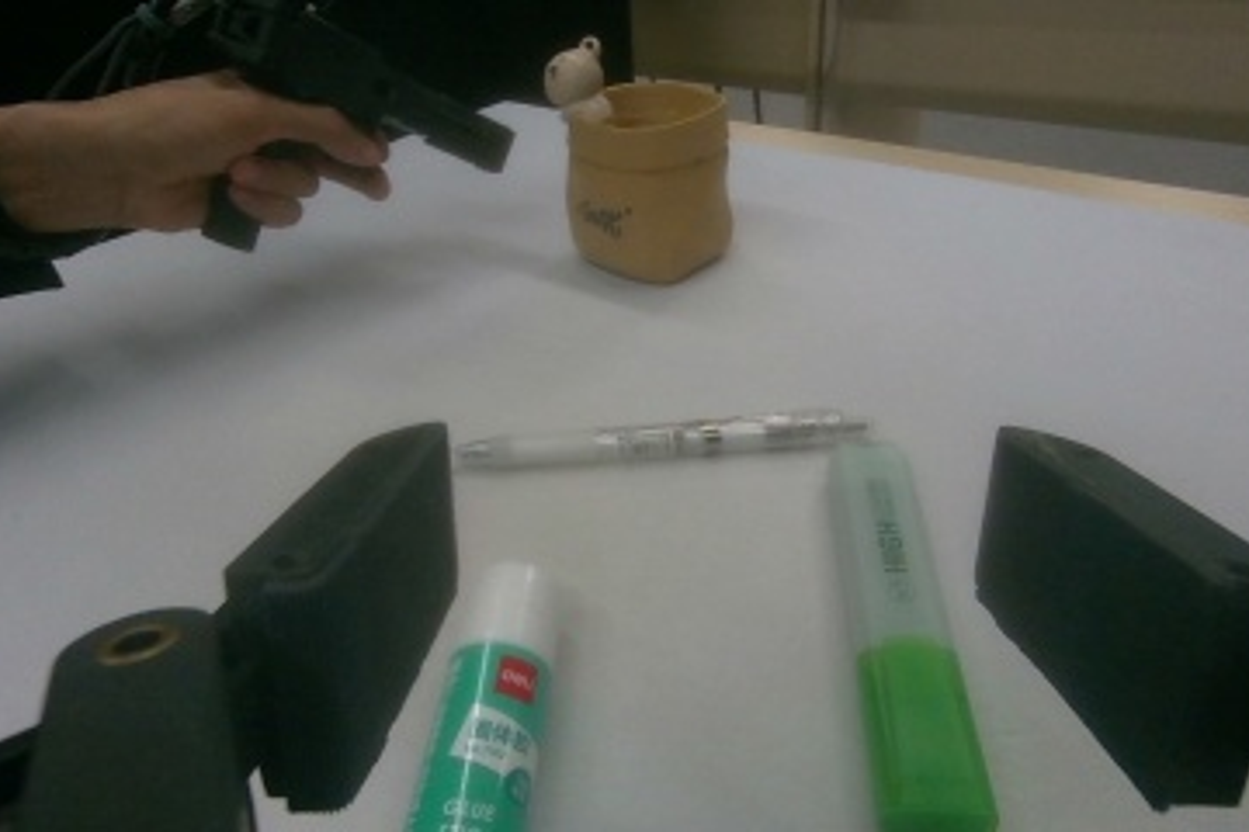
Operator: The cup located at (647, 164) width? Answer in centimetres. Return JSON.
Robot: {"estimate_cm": 7.3}
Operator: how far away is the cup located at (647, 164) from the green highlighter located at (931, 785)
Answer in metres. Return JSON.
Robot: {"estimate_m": 0.271}
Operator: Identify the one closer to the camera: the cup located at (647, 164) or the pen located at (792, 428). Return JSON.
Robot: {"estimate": "pen"}
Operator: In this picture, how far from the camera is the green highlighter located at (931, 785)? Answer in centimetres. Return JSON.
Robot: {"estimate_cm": 15.4}
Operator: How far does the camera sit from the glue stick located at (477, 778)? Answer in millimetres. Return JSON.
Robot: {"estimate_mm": 154}
